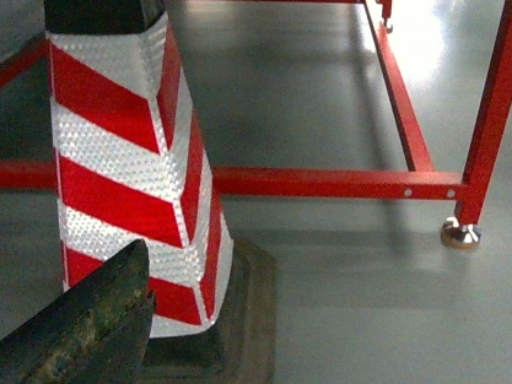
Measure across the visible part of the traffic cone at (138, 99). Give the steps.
Physical size ~ 16.4 cm
Edges: (52, 109), (190, 94)
Size in the image = sqrt((190 - 52)**2 + (109 - 94)**2) = 139 px
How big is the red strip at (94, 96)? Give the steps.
Physical size ~ 12.2 cm
Edges: (51, 71), (154, 132)
Size in the image = sqrt((154 - 51)**2 + (132 - 71)**2) = 120 px
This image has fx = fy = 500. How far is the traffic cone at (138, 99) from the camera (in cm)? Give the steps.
Depth = focal length * physical size / size in the image = 500 * 16.4 / 139 = 59.0 cm
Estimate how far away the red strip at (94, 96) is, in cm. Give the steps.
Depth = focal length * physical size / size in the image = 500 * 12.2 / 120 = 50.8 cm
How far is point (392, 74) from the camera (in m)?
1.39
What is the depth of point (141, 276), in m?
0.09
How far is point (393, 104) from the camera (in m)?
1.26
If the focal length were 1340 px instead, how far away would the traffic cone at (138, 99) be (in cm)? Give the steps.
Depth = focal length * physical size / size in the image = 1340 * 16.4 / 139 = 158.1 cm
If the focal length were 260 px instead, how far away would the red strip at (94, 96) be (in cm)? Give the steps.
Depth = focal length * physical size / size in the image = 260 * 12.2 / 120 = 26.4 cm
